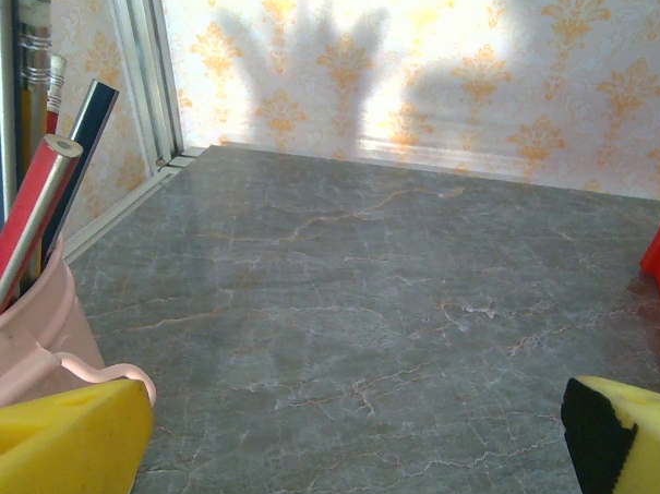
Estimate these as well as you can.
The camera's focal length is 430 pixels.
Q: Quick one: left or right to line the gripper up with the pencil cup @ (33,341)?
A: left
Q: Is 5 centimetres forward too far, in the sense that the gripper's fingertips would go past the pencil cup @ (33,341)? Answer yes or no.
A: yes
